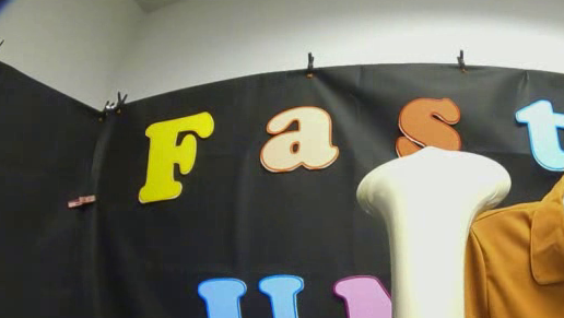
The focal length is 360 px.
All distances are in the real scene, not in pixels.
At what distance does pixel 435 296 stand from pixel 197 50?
1.520 metres

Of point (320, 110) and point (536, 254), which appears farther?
point (320, 110)

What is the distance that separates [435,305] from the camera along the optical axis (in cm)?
11.6

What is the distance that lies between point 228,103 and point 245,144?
0.201 m

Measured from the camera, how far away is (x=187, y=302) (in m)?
0.982

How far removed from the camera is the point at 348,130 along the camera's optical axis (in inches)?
43.04

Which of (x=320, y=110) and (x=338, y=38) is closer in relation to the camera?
(x=320, y=110)

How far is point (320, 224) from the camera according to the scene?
98.9 centimetres

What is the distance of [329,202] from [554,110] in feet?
2.798

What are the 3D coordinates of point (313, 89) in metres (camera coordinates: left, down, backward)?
(-0.086, -0.265, -1.180)

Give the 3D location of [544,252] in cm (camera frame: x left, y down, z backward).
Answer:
(-32.3, 12.4, -34.1)

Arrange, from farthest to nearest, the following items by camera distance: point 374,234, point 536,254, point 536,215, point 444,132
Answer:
1. point 444,132
2. point 374,234
3. point 536,215
4. point 536,254

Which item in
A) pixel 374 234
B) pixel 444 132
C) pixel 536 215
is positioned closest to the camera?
pixel 536 215

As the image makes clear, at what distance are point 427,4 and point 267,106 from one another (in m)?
0.818

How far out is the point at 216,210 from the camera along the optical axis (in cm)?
106.8

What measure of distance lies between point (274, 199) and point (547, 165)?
852 mm

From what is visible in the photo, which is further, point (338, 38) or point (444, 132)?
point (338, 38)

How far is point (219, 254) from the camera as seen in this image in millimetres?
1015

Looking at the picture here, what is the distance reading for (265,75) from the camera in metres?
1.240

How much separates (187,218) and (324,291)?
490 mm

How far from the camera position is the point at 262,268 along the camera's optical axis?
973mm

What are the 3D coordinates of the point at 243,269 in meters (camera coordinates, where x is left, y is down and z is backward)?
(0.124, 0.343, -0.983)

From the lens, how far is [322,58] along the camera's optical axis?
125.7 cm
